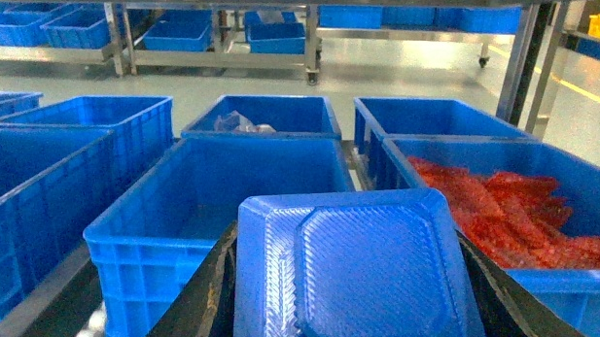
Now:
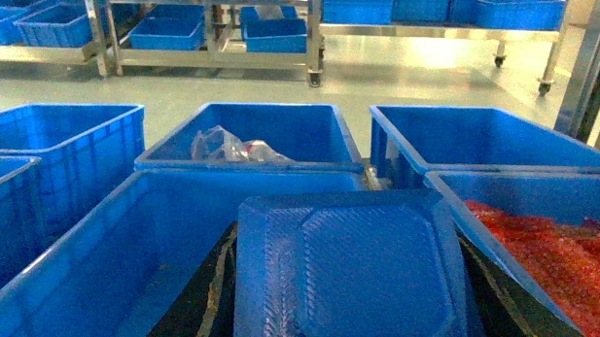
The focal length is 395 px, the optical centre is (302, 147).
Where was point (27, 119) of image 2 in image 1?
[79, 108]
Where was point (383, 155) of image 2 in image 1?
[362, 136]
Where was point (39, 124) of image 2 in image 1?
[87, 112]
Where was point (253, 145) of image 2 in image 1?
[260, 127]
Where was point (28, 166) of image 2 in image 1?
[106, 135]
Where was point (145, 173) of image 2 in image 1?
[189, 139]
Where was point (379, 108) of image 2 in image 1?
[361, 99]
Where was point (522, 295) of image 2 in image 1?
on the gripper
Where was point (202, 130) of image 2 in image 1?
[221, 115]
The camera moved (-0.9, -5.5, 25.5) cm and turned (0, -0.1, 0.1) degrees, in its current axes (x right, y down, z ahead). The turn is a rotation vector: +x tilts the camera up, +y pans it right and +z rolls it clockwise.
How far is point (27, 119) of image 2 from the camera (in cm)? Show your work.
Match in image 1: (79, 108)
Lens distortion: small
Without the rotation = (79, 108) rotated by (0, 0.1, -0.1) degrees = (80, 108)
Shift in x = 80 − 27 = 53 px
Pixels from centre = 80 − 302 = -222 px
Depth = (focal length × move right − pixels from centre × move ahead) ÷ shift = (395 × (-0.9) − (-222) × 25.5) ÷ 53 = (-355.5 − (-5661)) ÷ 53 = 5305.5 ÷ 53 = 100.1 cm
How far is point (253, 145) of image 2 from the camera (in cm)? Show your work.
Match in image 1: (260, 127)
Lens distortion: small
Without the rotation = (260, 127) rotated by (0, 0.1, -0.1) degrees = (261, 127)
Shift in y = 127 − 145 = -18 px
Pixels from centre = 127 − 147 = -20 px
Depth = (focal length × move down − pixels from centre × move ahead) ÷ shift = (395 × (-5.5) − (-20) × 25.5) ÷ (-18) = (-2172.5 − (-510)) ÷ (-18) = -1662.5 ÷ (-18) = 92.4 cm
